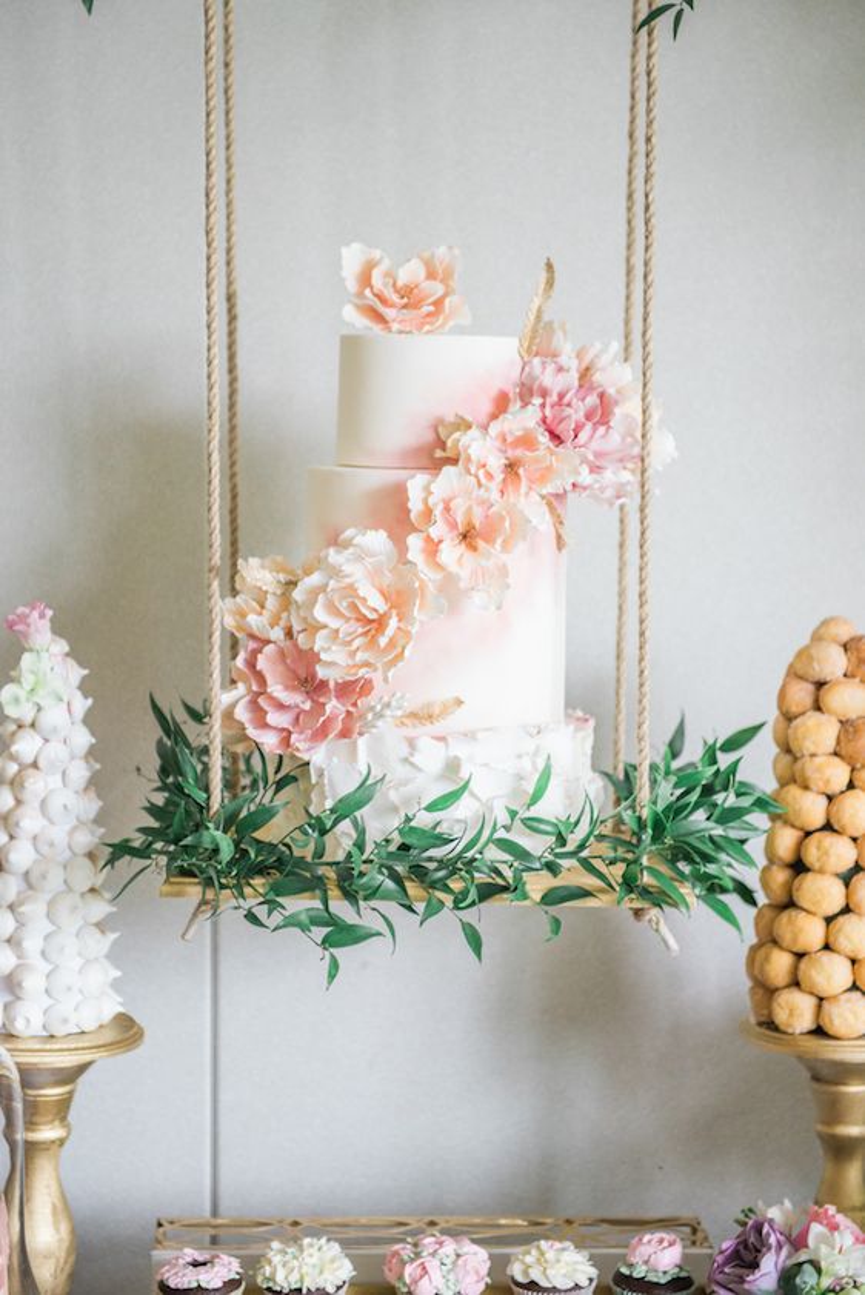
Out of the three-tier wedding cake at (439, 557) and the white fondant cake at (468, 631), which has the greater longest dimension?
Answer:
The three-tier wedding cake
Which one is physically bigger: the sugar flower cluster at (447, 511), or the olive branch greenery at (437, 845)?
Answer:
The olive branch greenery
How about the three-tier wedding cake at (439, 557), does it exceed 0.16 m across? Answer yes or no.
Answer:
Yes
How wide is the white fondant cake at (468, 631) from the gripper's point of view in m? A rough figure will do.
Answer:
Approx. 0.2 m
